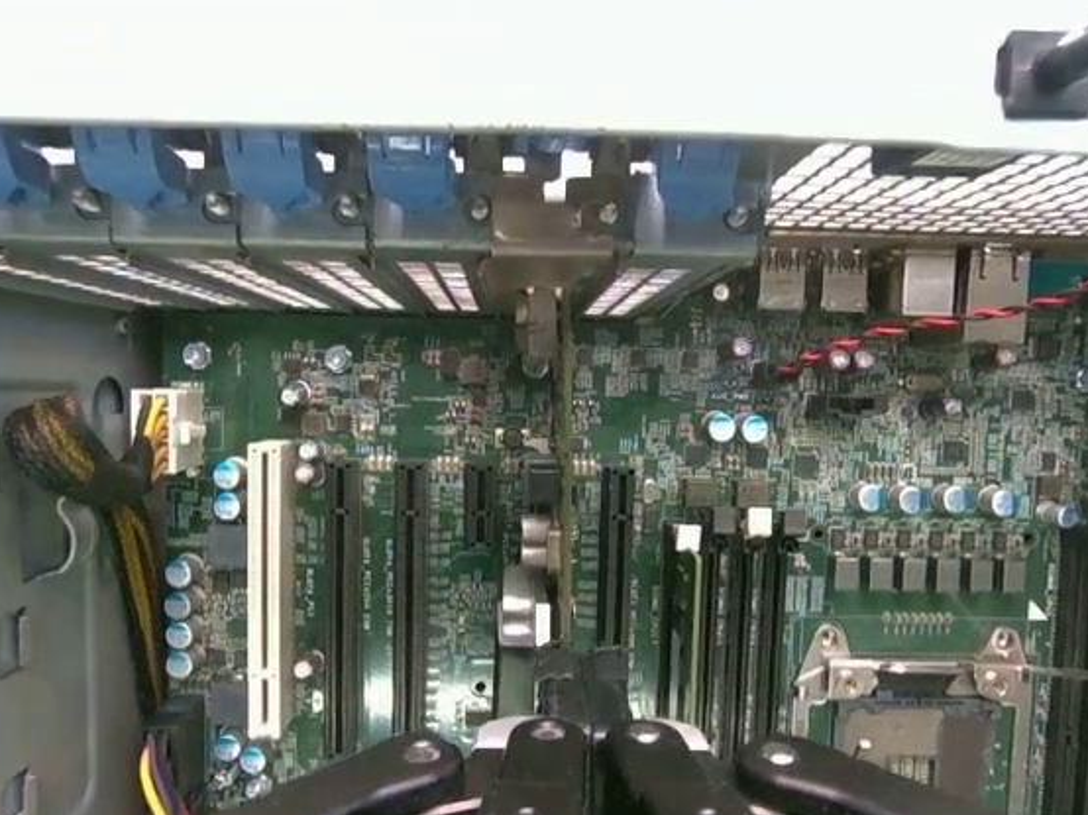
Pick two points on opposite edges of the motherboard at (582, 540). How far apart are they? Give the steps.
Real size ≈ 27.2 cm
Endpoints: (169, 532), (1059, 551)
Size in pixels = √((1059 − 169)² + (551 − 532)²) = 890 px
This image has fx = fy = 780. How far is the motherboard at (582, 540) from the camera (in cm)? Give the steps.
Distance from the camera = focal length × real size ÷ size in pixels = 780 × 27.2 ÷ 890 = 23.8 cm
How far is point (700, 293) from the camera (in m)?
0.229
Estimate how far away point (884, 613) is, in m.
0.237
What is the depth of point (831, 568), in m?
0.234
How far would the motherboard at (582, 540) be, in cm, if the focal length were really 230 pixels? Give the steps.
Distance from the camera = focal length × real size ÷ size in pixels = 230 × 27.2 ÷ 890 = 7.0 cm
